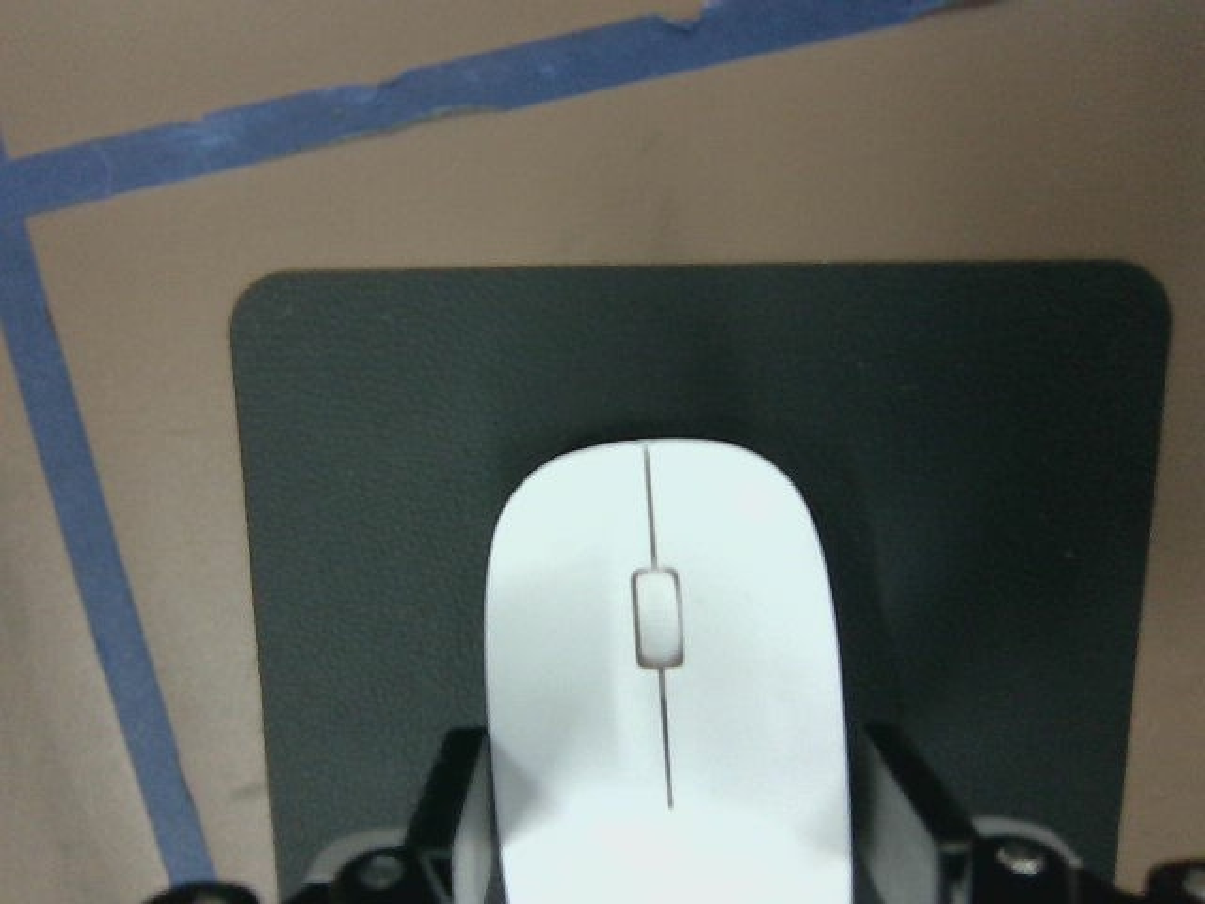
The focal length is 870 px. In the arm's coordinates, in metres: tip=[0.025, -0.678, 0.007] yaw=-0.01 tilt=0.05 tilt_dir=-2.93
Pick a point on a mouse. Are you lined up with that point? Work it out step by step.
Mouse: at (667, 707)
Where the gripper would land: (672, 773)
Gap right in the picture ≈ -0.001 m
Gap up in the picture ≈ 0.019 m
Picture right, in the arm's axes = (cos(yaw), sin(yaw)) = (cos(-0.01), sin(-0.01)) = (1.000, -0.010)
Picture up, in the arm's axes = (-sin(yaw), cos(yaw)) = (0.010, 1.000)
Move = gap right × picture right + gap up × picture up = -0.001 × (1.000, -0.010) + 0.019 × (0.010, 1.000) = (-0.001, 0.019) m
Goal = tip + move = (0.025, -0.678) + (-0.001, 0.019) = (0.024, -0.659) m
Distance to move = √((-0.001)² + 0.019²) = 0.019 m
Lined up (within 0.02 m)? 0.019 < 0.02, so yes
